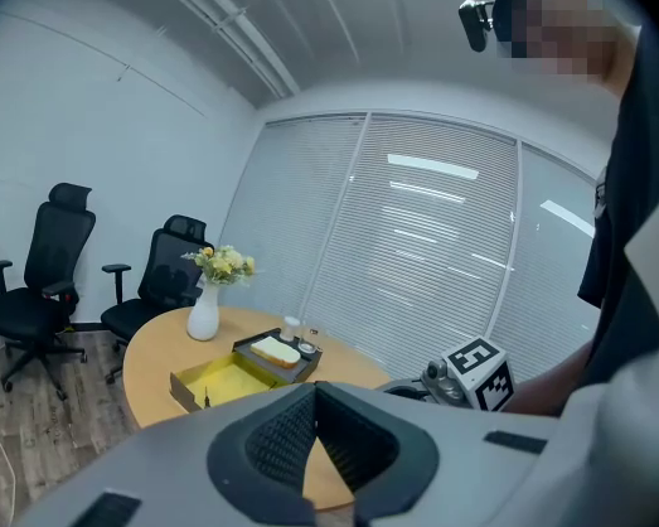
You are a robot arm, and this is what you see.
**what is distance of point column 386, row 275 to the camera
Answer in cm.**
113.7 cm.

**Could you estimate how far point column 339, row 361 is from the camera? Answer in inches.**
Close to 30.5 in.

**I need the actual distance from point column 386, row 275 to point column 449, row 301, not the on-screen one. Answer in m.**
It's about 0.393 m.

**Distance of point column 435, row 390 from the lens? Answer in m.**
Roughly 0.193 m.

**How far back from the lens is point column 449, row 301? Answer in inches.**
It's about 38.6 in away.

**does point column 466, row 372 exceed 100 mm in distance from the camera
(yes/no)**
Yes.

